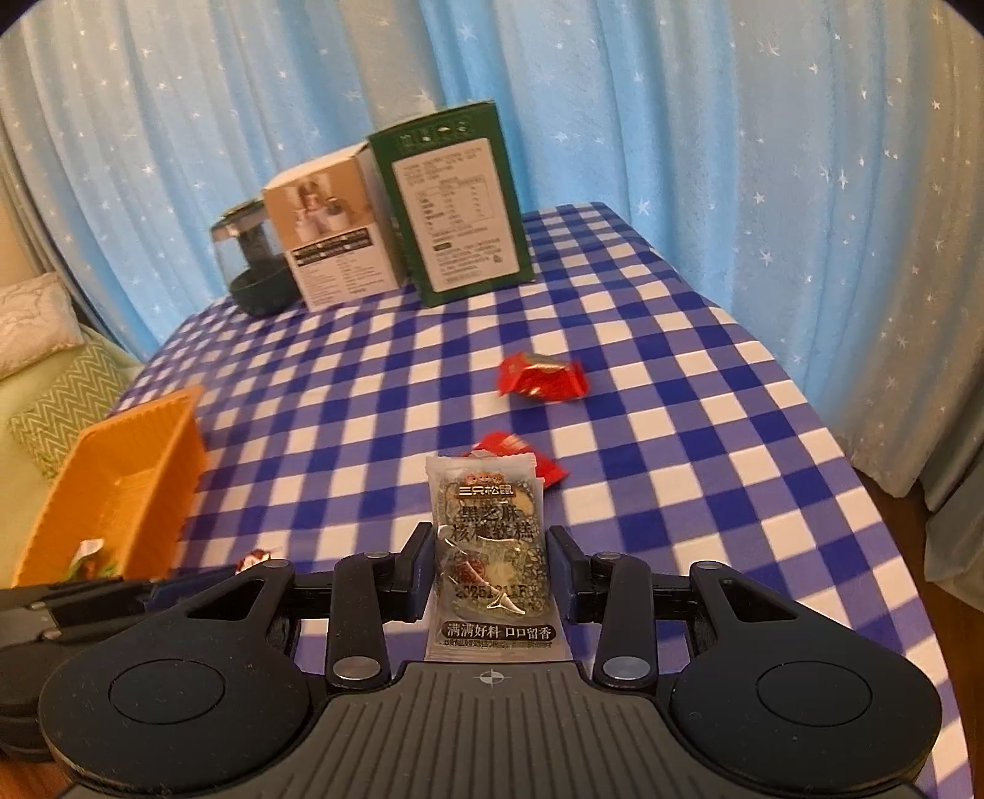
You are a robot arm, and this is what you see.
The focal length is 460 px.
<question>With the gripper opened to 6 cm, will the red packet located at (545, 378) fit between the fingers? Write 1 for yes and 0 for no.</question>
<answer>1</answer>
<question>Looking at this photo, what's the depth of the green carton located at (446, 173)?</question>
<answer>39.8 cm.</answer>
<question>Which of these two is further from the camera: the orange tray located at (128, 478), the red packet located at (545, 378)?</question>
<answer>The orange tray.</answer>
